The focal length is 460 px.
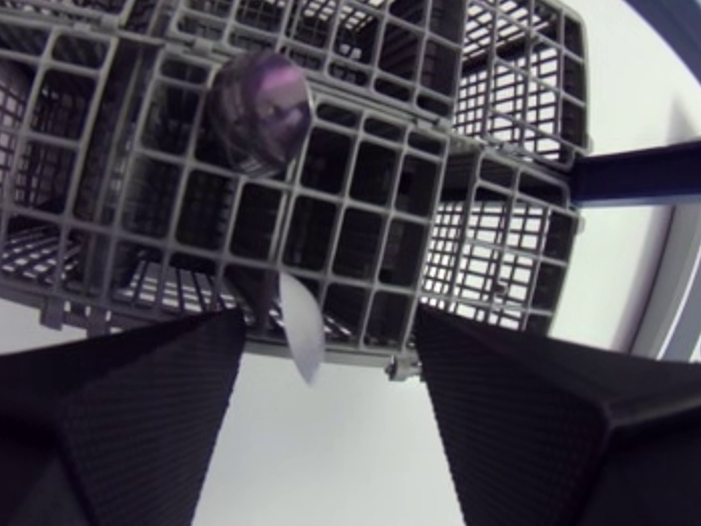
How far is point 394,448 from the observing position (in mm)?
286

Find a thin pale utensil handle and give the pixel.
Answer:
(302, 322)

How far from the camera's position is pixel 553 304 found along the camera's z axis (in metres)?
0.159

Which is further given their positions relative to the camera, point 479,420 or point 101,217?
point 101,217

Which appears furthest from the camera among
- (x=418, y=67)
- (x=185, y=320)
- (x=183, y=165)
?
(x=418, y=67)

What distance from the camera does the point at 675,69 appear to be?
388 millimetres

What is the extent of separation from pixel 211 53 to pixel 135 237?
5.1cm

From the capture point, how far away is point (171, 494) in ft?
0.231

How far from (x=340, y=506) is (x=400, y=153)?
249mm

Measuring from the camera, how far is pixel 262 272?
0.120m

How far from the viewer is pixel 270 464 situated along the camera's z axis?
0.254 metres

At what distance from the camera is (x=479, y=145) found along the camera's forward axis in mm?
137

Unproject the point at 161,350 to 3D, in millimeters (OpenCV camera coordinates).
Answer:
(-29, 14, 65)

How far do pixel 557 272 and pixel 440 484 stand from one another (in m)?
0.220

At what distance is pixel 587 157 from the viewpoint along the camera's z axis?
148 millimetres

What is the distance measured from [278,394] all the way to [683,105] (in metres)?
0.512

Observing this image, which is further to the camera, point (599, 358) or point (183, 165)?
point (183, 165)

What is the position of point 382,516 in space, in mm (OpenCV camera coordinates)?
(24, 184, 292)
